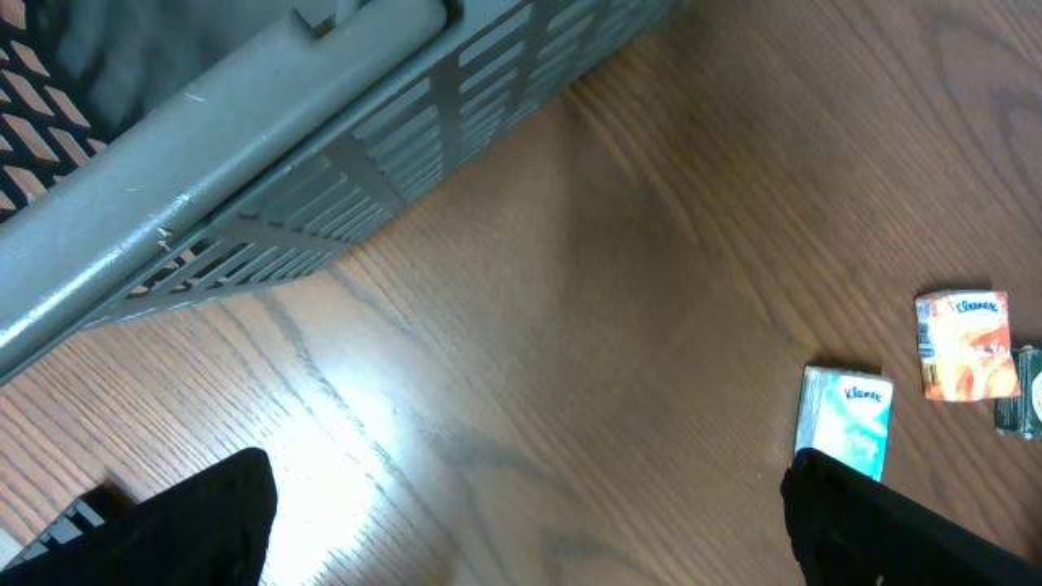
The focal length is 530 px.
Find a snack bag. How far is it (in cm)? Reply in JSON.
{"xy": [964, 316], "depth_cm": 35.4}
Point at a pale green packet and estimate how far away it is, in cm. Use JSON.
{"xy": [844, 397], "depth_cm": 34.4}
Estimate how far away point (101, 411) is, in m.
0.330
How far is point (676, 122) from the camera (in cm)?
36.7
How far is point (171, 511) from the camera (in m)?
0.074
